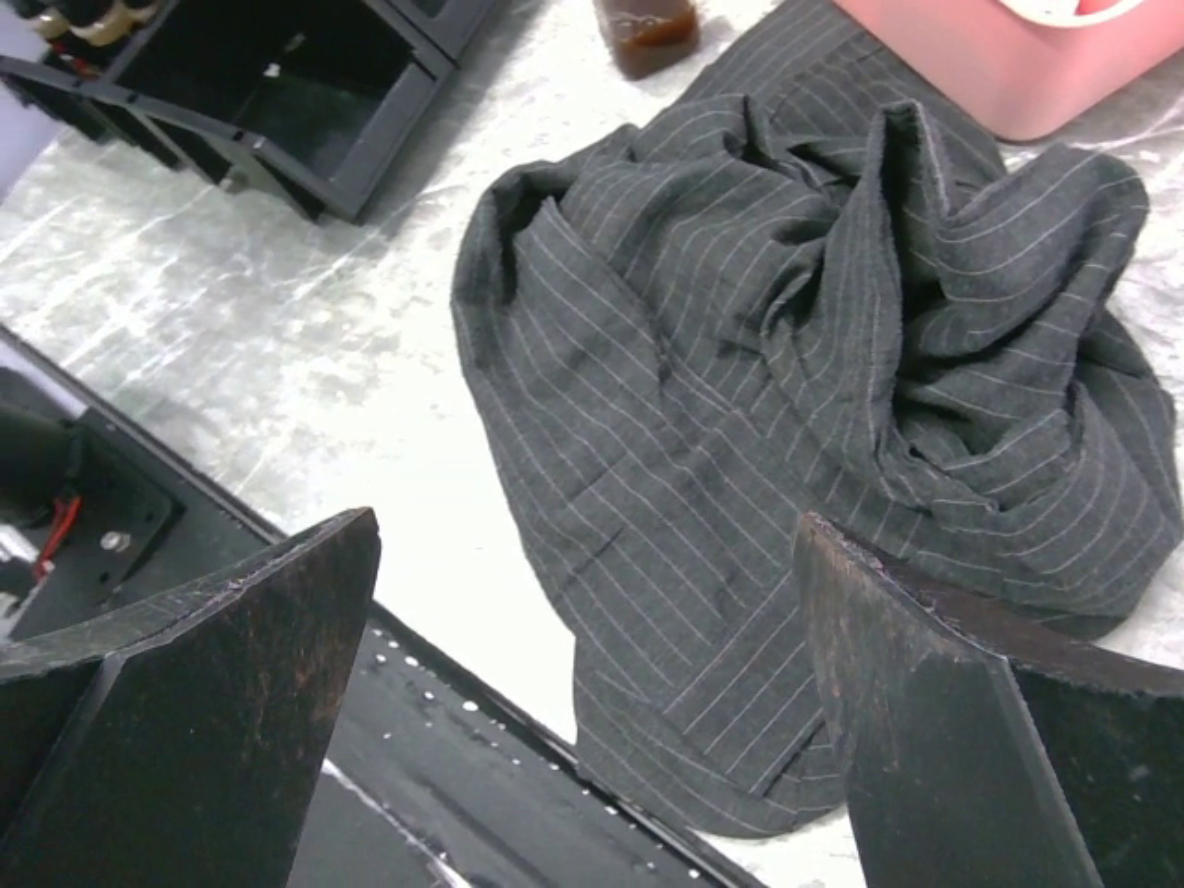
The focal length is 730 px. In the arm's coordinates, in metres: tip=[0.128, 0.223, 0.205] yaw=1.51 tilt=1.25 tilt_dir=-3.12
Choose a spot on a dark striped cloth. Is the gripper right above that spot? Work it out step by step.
Dark striped cloth: at (787, 300)
Spot straight below the gripper: (701, 623)
Error right in the picture ≈ 0.047 m
Error up in the picture ≈ 0.132 m
Picture right, in the arm's axes = (cos(yaw), sin(yaw)) = (cos(1.51), sin(1.51)) = (0.061, 0.998)
Picture up, in the arm's axes = (-sin(yaw), cos(yaw)) = (-0.998, 0.061)
Move = error right * picture right + error up * picture up = 0.047 * (0.061, 0.998) + 0.132 * (-0.998, 0.061) = (-0.129, 0.055) m
New position = tip + move = (0.128, 0.223) + (-0.129, 0.055) = (-0.001, 0.278) m
Length of the move = sqrt((-0.129)^2 + 0.055^2) = 0.140 m
Lined up (within 0.02 m)? 0.140 >= 0.02, so no
